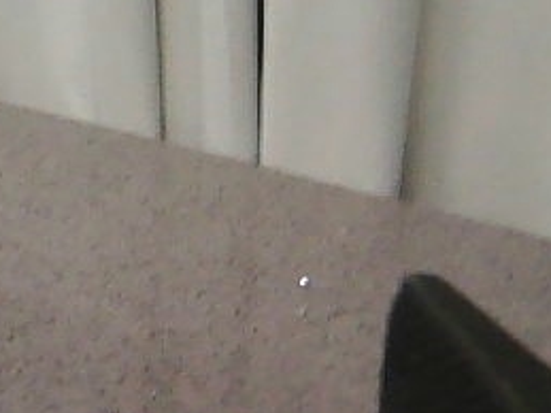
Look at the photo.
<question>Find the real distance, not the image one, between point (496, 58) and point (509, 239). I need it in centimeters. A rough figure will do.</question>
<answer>Around 11 centimeters.</answer>
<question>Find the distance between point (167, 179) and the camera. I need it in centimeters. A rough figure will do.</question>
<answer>Its depth is about 68 centimeters.</answer>
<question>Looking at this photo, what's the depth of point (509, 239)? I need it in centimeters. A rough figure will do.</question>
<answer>About 65 centimeters.</answer>
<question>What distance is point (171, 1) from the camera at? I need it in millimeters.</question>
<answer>Close to 685 millimeters.</answer>
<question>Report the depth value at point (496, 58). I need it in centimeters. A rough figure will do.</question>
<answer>Somewhere near 64 centimeters.</answer>
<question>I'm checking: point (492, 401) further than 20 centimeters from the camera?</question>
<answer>No</answer>
